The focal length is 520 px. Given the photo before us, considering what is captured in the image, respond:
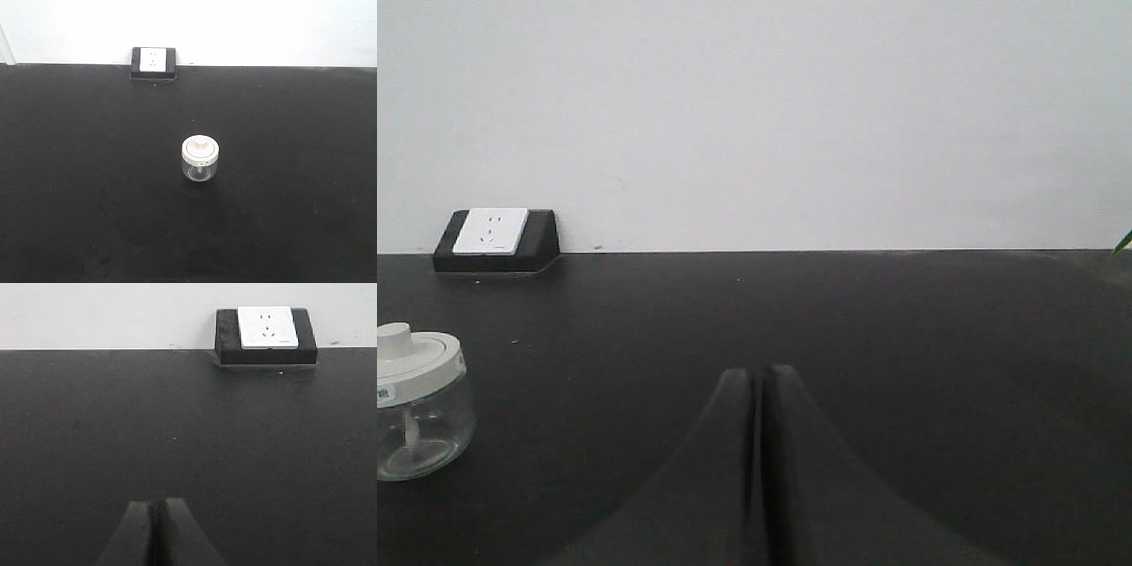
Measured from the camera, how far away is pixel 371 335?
89.6cm

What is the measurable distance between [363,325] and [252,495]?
54.8cm

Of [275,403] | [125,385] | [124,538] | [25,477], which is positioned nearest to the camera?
[124,538]

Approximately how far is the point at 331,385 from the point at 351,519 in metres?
0.327

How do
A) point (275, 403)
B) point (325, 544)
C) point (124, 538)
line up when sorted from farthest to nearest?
1. point (275, 403)
2. point (325, 544)
3. point (124, 538)

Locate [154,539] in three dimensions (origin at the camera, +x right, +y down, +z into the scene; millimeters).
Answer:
(-7, 22, 100)

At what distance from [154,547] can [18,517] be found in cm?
33.6

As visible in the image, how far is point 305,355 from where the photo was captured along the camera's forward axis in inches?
31.80

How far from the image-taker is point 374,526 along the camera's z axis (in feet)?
1.365

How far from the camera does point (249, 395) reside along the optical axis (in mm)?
675

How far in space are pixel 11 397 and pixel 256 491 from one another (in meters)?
0.355

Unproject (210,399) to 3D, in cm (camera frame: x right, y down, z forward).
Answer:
(2.7, -3.2, 65.9)

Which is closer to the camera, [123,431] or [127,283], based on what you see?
[123,431]

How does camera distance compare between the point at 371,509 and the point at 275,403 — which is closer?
the point at 371,509

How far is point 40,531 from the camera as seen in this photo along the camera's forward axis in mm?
390

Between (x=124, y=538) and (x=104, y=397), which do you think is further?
(x=104, y=397)

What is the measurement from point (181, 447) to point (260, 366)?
12.37 inches

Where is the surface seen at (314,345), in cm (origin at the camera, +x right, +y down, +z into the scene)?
(19.3, -12.2, 81.0)

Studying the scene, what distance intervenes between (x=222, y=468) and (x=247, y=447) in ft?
0.179

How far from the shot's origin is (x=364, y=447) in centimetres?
54.3

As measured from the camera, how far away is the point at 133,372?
2.472 ft

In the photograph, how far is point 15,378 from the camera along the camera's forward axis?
28.23 inches

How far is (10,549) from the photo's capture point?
0.368m
